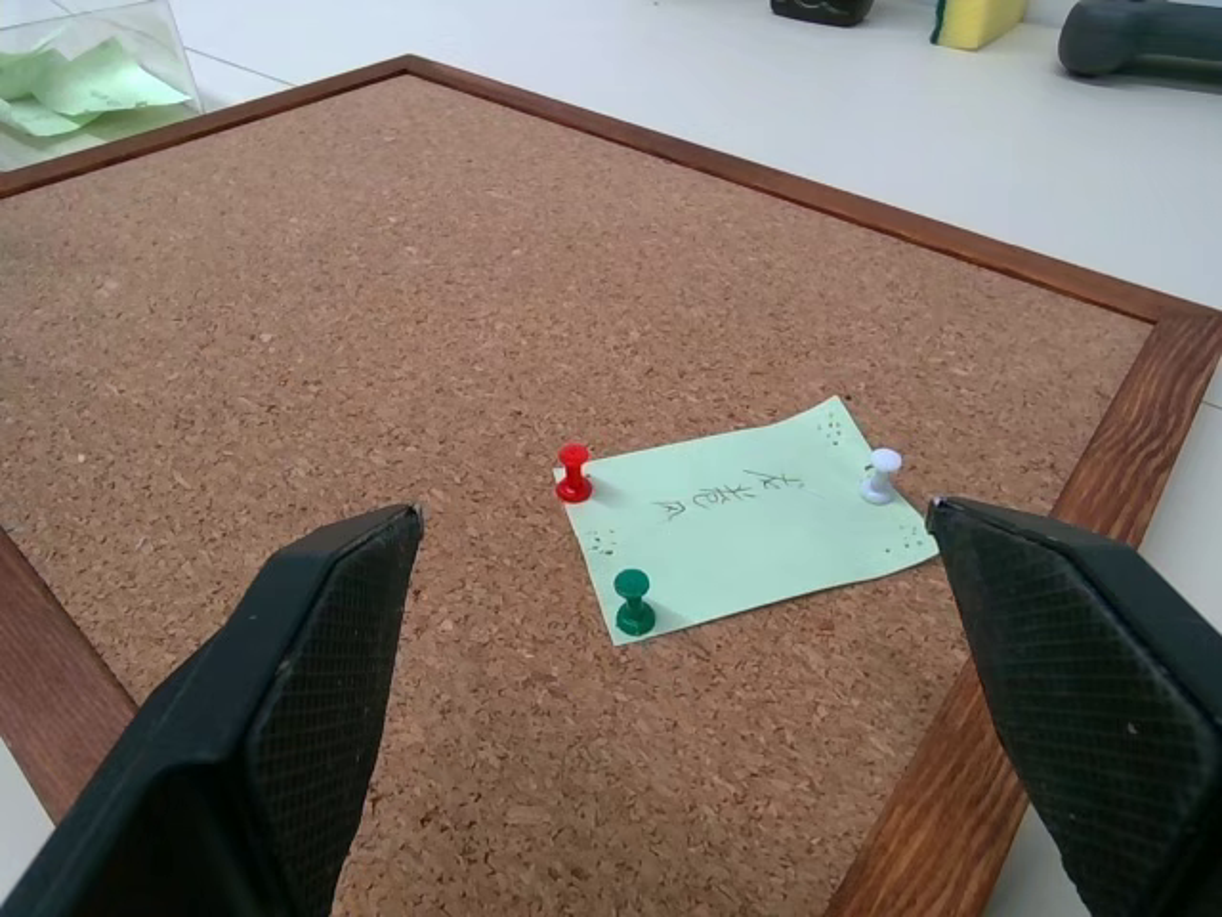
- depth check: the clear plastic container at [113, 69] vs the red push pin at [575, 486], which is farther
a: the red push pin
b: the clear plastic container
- b
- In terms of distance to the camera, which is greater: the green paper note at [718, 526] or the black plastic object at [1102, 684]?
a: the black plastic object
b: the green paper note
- b
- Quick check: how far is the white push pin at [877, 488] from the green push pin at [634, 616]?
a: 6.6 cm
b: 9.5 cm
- a
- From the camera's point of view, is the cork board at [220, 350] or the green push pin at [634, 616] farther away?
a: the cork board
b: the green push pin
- a
